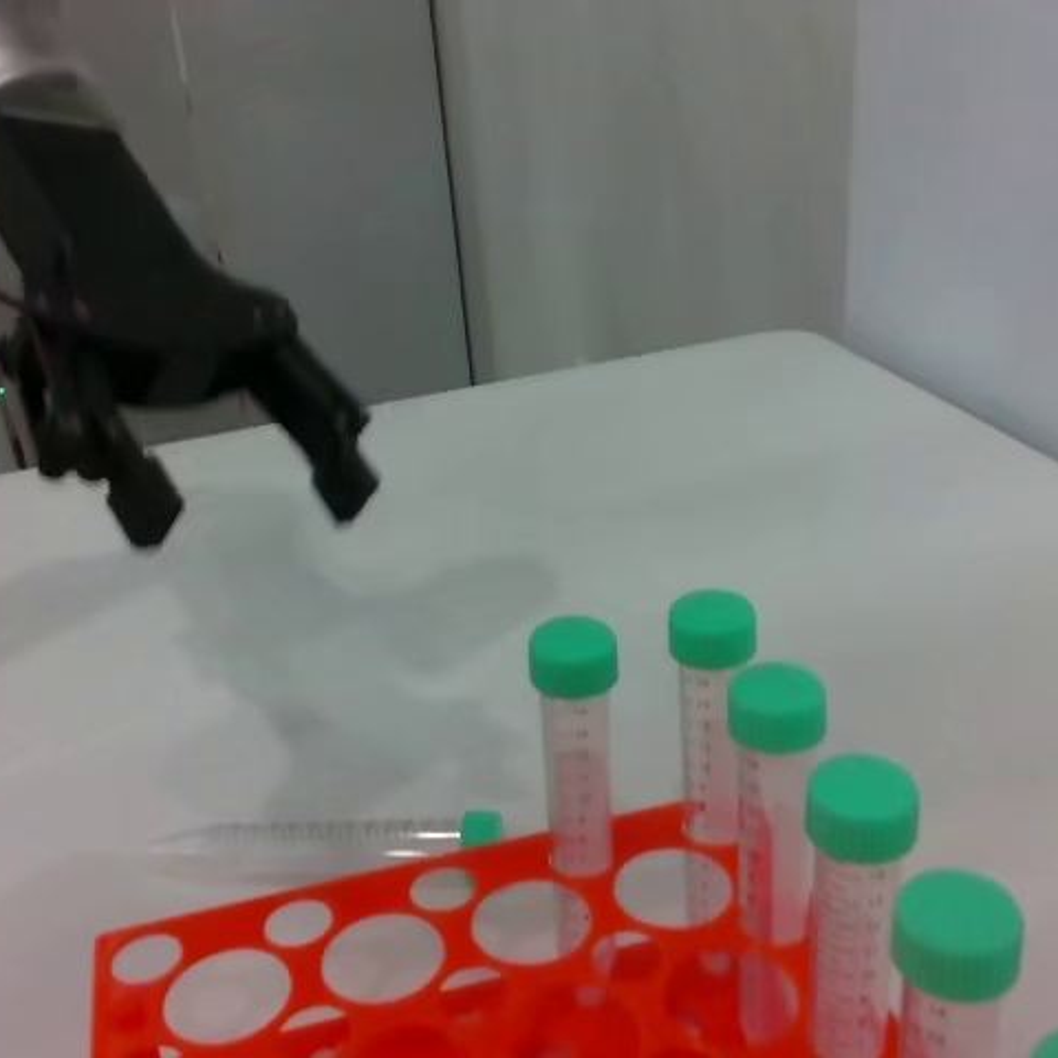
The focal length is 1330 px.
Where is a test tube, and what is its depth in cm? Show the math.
Position in the image: (957, 926)
Edges: (895, 964), (1019, 964)
Apparent size = 1019 - 895 = 124 px
True size ≈ 2.0 cm
Depth = focal length × true size / apparent size = 1330 × 2.0 / 124 = 21.5 cm
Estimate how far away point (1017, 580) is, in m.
0.555
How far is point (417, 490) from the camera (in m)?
0.687
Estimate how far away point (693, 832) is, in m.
0.329
